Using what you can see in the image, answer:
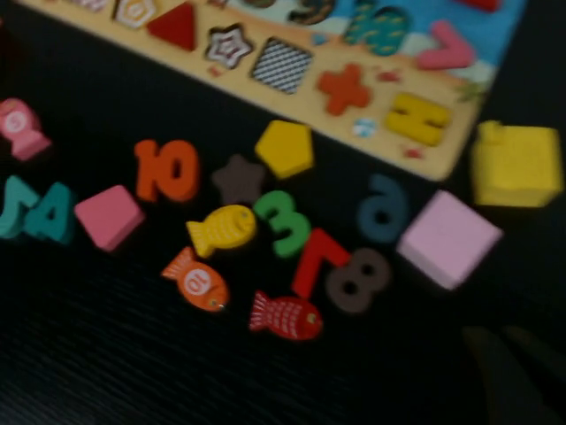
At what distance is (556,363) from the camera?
0.094 m

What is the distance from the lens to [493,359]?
9.5 centimetres

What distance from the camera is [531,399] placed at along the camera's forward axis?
83mm
